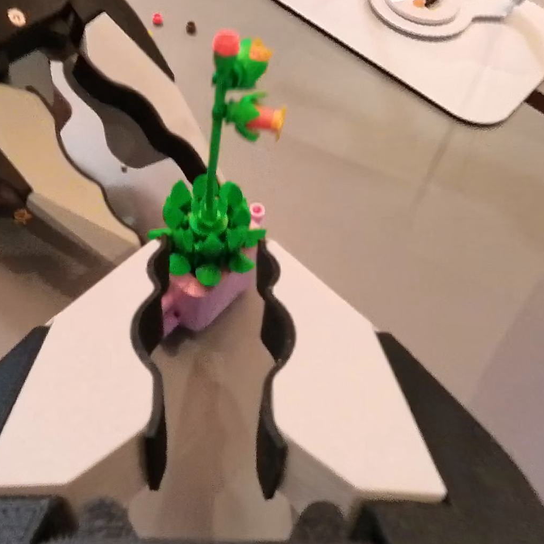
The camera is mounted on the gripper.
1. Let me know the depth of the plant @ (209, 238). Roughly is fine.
Roughly 16 cm.
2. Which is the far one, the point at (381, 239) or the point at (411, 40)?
The point at (411, 40).
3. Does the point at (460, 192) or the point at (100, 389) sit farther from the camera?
The point at (460, 192).
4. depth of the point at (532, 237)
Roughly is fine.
Roughly 29 cm.
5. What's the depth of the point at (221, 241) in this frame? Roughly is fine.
Roughly 17 cm.
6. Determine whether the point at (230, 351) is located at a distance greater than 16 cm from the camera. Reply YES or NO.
YES.
